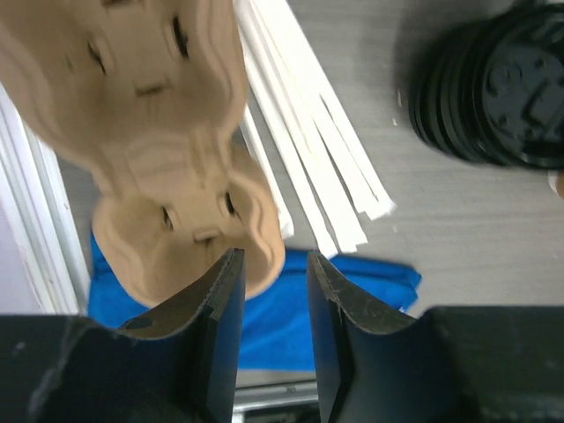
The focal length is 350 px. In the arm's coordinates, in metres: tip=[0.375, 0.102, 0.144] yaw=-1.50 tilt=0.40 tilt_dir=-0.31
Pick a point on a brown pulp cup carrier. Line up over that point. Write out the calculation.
Brown pulp cup carrier: at (132, 85)
Where the gripper would land: (260, 197)
Gap right in the picture: about -0.065 m
Gap up in the picture: about 0.058 m
Picture right, in the arm's axes = (cos(yaw), sin(yaw)) = (cos(-1.50), sin(-1.50)) = (0.071, -0.997)
Picture up, in the arm's axes = (-sin(yaw), cos(yaw)) = (0.997, 0.071)
Move = gap right * picture right + gap up * picture up = -0.065 * (0.071, -0.997) + 0.058 * (0.997, 0.071) = (0.053, 0.069) m
Target = tip + move = (0.375, 0.102) + (0.053, 0.069) = (0.428, 0.171) m
Length of the move = sqrt(0.053^2 + 0.069^2) = 0.087 m
Lined up before the move (within 0.02 m)? 0.087 >= 0.02, so no
